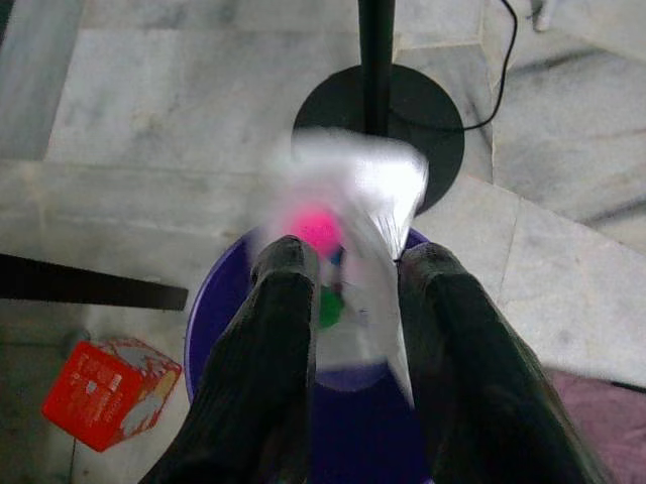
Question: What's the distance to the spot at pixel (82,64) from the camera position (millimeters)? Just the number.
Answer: 790

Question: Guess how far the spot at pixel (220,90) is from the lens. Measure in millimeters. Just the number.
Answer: 745

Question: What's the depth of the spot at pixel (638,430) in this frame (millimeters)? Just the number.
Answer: 526

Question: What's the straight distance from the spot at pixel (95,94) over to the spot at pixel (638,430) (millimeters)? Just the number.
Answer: 1030

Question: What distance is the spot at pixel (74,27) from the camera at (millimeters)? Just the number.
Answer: 808

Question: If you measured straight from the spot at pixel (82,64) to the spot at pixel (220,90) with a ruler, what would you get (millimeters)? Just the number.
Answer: 295

